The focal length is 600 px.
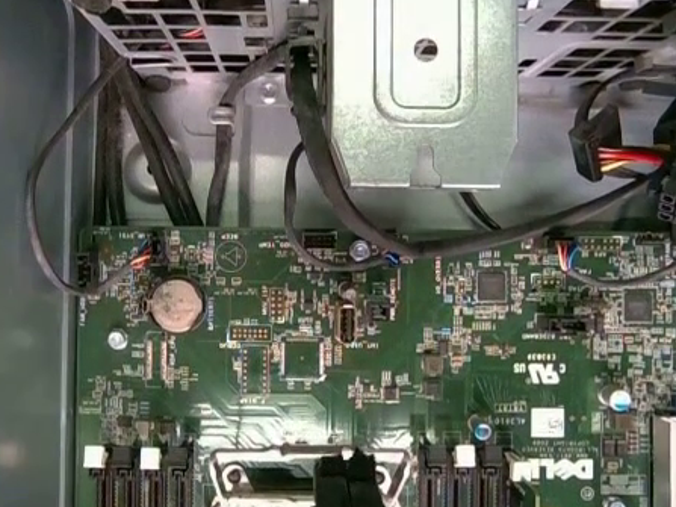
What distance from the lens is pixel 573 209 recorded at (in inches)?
9.08

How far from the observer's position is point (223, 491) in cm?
23.2

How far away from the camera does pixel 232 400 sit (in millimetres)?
234

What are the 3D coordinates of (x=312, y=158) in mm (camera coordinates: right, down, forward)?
(-7, -26, 162)

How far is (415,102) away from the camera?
6.07 inches

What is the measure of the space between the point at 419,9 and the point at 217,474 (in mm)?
182

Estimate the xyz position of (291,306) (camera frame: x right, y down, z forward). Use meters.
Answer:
(-0.019, 0.020, 0.235)

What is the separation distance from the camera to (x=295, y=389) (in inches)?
9.28

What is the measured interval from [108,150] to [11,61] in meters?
0.068

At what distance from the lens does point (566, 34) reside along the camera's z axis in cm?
19.5

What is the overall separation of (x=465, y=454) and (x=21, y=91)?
197mm

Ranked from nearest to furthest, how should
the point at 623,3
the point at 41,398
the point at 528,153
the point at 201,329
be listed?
the point at 623,3 → the point at 41,398 → the point at 201,329 → the point at 528,153

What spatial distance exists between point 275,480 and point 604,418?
13.1cm

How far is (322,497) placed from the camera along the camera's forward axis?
12.8cm

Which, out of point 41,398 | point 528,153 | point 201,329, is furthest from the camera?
point 528,153

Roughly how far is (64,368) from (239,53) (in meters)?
0.135

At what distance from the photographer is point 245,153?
246 mm

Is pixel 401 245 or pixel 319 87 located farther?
pixel 401 245

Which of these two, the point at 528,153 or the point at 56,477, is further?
the point at 528,153

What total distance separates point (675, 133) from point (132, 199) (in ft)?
0.651

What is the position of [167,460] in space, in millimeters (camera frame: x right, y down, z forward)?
(-63, 77, 220)

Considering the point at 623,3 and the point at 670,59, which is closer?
the point at 623,3

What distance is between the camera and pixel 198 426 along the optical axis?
233 millimetres
